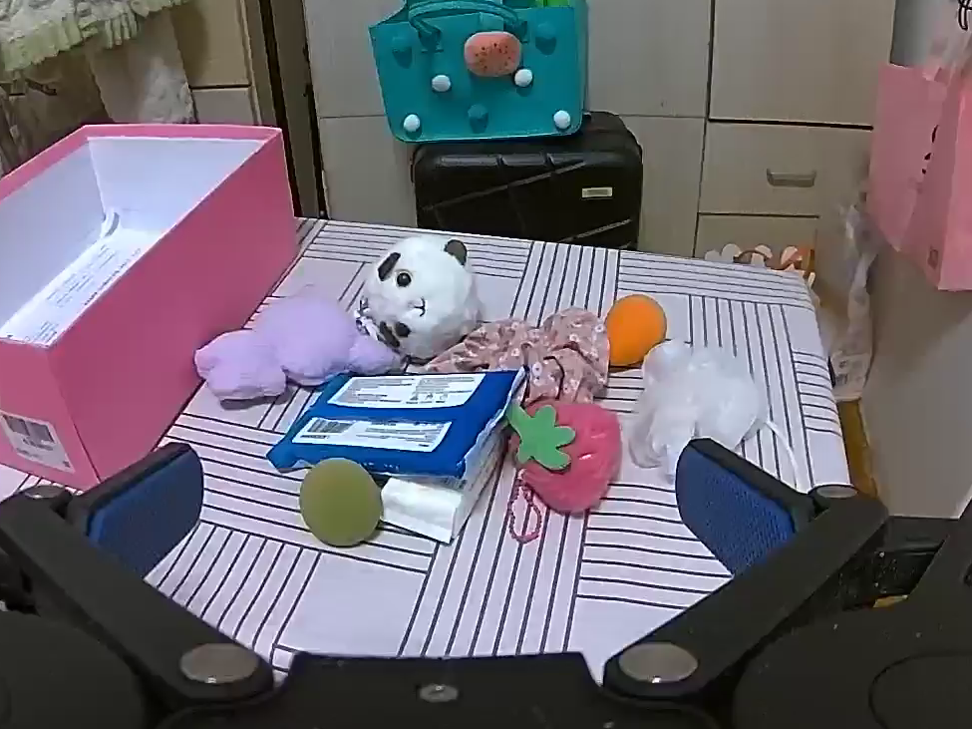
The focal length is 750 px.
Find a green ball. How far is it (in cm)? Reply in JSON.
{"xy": [341, 501], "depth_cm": 34.6}
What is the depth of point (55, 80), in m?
1.408
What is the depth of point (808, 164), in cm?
122.7
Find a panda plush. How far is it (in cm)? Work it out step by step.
Location: (424, 299)
Endpoints: (371, 335), (468, 261)
Span in the image = √((468 - 371)² + (335 - 261)²) = 122 px
True span ≈ 7.5 cm
Depth = focal length × true span / span in the image = 750 × 7.5 / 122 = 46.1 cm
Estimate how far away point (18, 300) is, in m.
0.535
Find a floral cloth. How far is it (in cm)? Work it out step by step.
Location: (528, 344)
Endpoints: (436, 357), (609, 354)
Span in the image = √((609 - 436)² + (357 - 354)²) = 173 px
True span ≈ 10.2 cm
Depth = focal length × true span / span in the image = 750 × 10.2 / 173 = 44.2 cm
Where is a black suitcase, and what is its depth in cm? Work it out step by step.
Location: (528, 180)
Endpoints: (411, 164), (642, 183)
Span in the image = √((642 - 411)² + (183 - 164)²) = 232 px
True span ≈ 34.6 cm
Depth = focal length × true span / span in the image = 750 × 34.6 / 232 = 111.9 cm
